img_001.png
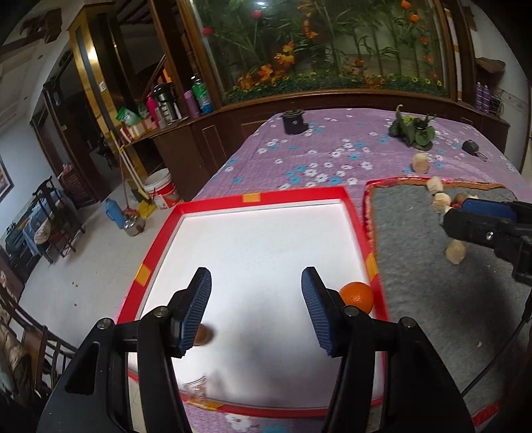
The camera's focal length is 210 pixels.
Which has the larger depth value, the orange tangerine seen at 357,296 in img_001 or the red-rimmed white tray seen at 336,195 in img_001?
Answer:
red-rimmed white tray
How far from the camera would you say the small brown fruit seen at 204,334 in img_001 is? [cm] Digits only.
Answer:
17.3
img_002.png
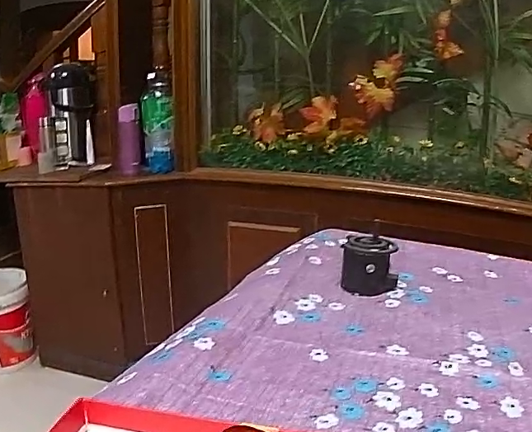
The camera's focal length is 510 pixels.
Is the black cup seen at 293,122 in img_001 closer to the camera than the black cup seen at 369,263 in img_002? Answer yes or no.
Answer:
Yes
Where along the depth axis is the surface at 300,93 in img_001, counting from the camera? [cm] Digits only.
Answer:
115.2
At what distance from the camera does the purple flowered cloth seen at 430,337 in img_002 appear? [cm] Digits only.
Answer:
50.7
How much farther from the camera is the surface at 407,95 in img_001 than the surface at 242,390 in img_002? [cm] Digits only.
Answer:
47.7
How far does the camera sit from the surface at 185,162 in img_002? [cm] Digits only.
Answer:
161.1
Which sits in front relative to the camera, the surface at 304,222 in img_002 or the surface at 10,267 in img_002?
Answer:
surface at 304,222 in img_002
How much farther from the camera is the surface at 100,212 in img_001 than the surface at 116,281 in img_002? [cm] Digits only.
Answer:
98.6
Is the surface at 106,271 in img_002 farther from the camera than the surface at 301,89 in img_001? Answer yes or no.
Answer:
Yes
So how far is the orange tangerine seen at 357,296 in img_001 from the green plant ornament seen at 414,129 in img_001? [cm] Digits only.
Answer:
45.8
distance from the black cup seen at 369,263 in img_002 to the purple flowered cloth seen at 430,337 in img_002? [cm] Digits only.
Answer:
12.9
